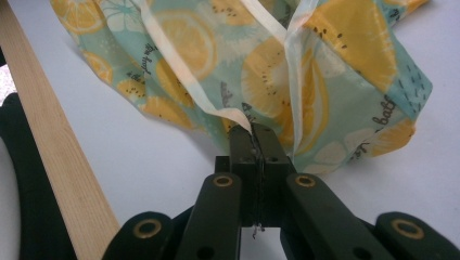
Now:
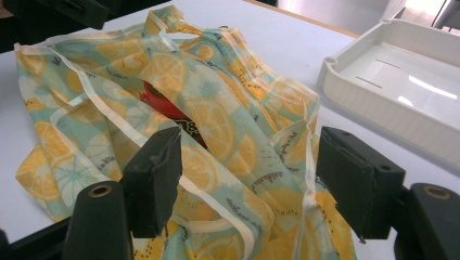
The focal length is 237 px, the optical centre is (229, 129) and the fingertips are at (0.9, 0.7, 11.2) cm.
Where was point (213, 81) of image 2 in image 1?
out of view
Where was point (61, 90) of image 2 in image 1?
out of view
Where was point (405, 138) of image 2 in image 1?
out of view
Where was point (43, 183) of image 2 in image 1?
[77, 12]
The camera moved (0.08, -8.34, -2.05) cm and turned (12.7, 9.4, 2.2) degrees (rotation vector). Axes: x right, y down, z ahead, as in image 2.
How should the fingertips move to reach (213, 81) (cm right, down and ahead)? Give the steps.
In image 1: out of view, so can't triangulate
Depth by eye ~ 16.7 cm
Right of the camera = (x - centre x) * depth / focal length = (213 - 229) * 16.7 / 237 = -1.1 cm
Down from the camera = (y - centre y) * depth / focal length = (81 - 129) * 16.7 / 237 = -3.4 cm
From the fingertips = (right, down, depth) - fingertips = (-1.1, -3.4, 16.7) - (0.9, 0.7, 11.2) = (-2.0, -4.1, 5.5) cm
Between the fingers? no
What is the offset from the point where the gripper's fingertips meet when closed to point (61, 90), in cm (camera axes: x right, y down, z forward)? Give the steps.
In image 1: out of view, so can't triangulate
Depth by eye ~ 21.0 cm
Right of the camera ~ -15.1 cm
Down from the camera ~ -3.5 cm
From the fingertips = (right, down, depth) - fingertips = (-15.1, -3.5, 21.0) - (0.9, 0.7, 11.2) = (-16.0, -4.2, 9.8) cm
Between the fingers? no
